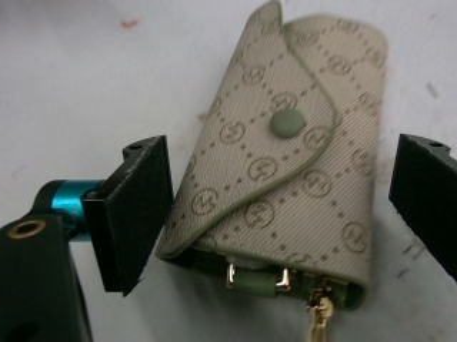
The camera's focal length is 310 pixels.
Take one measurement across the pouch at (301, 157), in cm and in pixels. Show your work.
True size: about 5.6 cm
Endpoints: (202, 133), (372, 174)
Apparent size = sqrt((372 - 202)^2 + (174 - 133)^2) = 175 px
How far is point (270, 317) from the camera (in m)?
0.10
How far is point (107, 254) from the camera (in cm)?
6.9
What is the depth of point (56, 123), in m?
0.15
